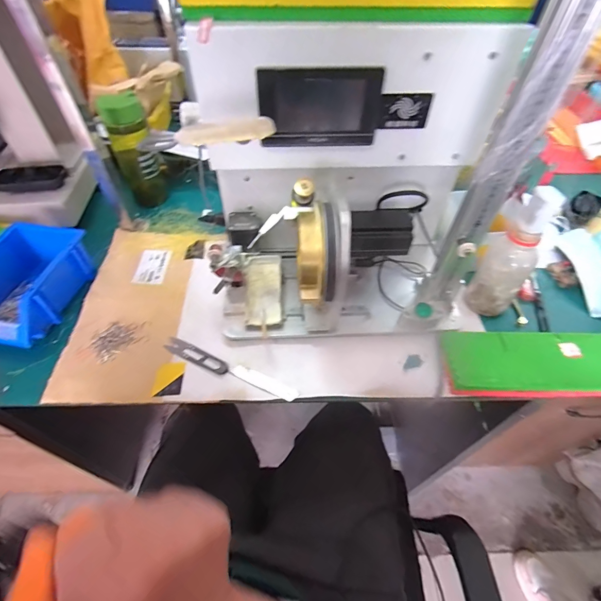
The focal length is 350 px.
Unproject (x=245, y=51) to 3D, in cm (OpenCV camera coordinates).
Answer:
(-5.6, -25.4, 34.0)

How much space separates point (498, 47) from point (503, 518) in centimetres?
113.9

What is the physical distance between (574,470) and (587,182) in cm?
80.3

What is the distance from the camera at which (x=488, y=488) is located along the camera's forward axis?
1.04 metres

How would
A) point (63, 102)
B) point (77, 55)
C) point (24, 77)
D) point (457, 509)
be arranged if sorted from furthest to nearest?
point (457, 509) > point (77, 55) > point (24, 77) > point (63, 102)

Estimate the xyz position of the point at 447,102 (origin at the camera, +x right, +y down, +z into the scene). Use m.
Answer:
(0.169, -0.228, 0.387)

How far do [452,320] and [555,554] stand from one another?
90.2 cm

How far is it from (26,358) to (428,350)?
564 mm

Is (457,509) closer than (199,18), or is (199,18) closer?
(199,18)

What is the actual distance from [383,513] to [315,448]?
146 millimetres

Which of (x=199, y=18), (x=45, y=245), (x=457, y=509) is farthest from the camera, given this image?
(x=457, y=509)

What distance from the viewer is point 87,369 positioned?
0.48 metres

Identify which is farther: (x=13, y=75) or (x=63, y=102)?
(x=13, y=75)

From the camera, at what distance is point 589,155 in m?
0.80

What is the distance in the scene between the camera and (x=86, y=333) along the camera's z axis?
1.664 feet

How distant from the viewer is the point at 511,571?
37.04 inches

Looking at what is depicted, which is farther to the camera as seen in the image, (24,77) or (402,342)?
(24,77)

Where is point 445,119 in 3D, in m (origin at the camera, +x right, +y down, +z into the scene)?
(0.173, -0.216, 0.403)

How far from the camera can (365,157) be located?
43.2 cm

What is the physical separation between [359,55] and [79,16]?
0.76m

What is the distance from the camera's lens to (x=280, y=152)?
42.0cm

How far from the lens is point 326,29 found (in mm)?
326

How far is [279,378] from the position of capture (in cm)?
47.3
